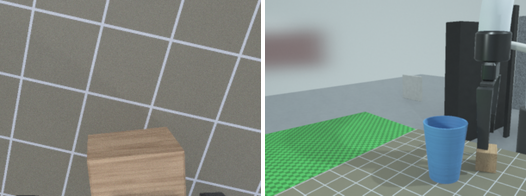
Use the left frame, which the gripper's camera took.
Let me know the depth of the spot at pixel (x=28, y=166). Answer in a sentence. The distance between the lens and the spot at pixel (x=28, y=166) is 197mm.
From the block at pixel (x=136, y=177), how far is the spot at pixel (x=233, y=145)? Answer in a sentence. Going straight from the block at pixel (x=136, y=177) to the spot at pixel (x=233, y=145) covers 77mm.
distance from camera to the block at pixel (x=136, y=177)? Answer in a sentence. The block at pixel (x=136, y=177) has a depth from the camera of 161mm.
Of the spot at pixel (x=133, y=193) and the spot at pixel (x=188, y=122), which is a longer way from the camera? Answer in a sentence. Depth comparison of the spot at pixel (x=133, y=193) and the spot at pixel (x=188, y=122): the farther is the spot at pixel (x=188, y=122).
Determine whether the spot at pixel (x=150, y=141) is positioned farther from the camera than the spot at pixel (x=233, y=145). no
The spot at pixel (x=191, y=160) or the spot at pixel (x=156, y=179), farther from camera? Answer in a sentence. In terms of distance to the camera, between the spot at pixel (x=191, y=160) and the spot at pixel (x=156, y=179) the larger belongs to the spot at pixel (x=191, y=160).
Distance of the spot at pixel (x=133, y=193) relative to the spot at pixel (x=150, y=141)? Answer in a sentence. The segment joining the spot at pixel (x=150, y=141) and the spot at pixel (x=133, y=193) has a length of 31mm.
In three-dimensional space, how far apart are the spot at pixel (x=156, y=179) and the spot at pixel (x=191, y=160)? Answer in a sentence. From the spot at pixel (x=156, y=179) to the spot at pixel (x=191, y=160) it is 52mm.
